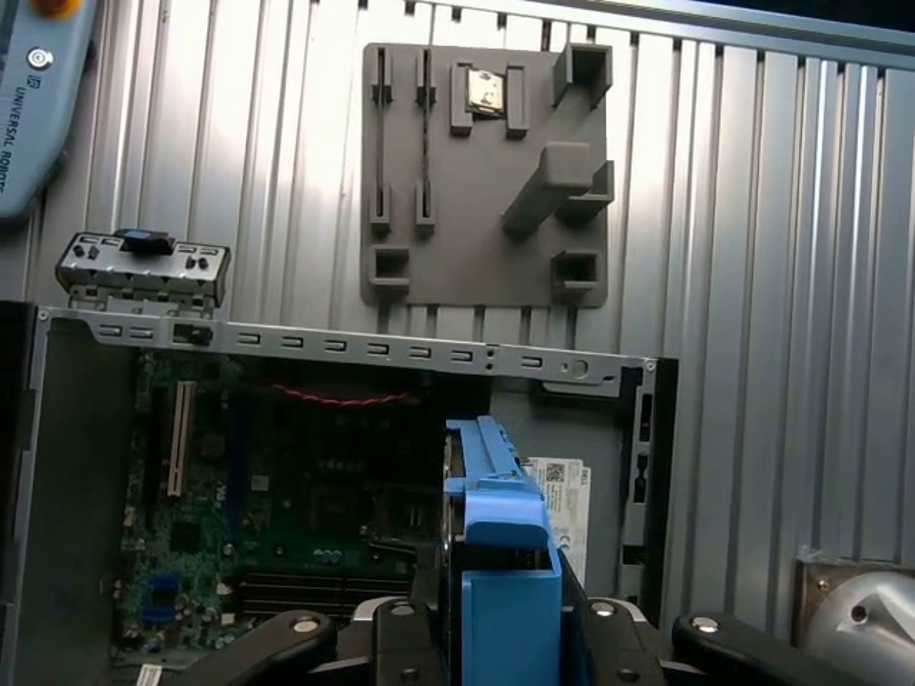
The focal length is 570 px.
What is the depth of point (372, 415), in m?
0.444
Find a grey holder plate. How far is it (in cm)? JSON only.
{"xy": [483, 206], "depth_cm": 47.1}
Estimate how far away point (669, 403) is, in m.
0.312
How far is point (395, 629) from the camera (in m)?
0.102
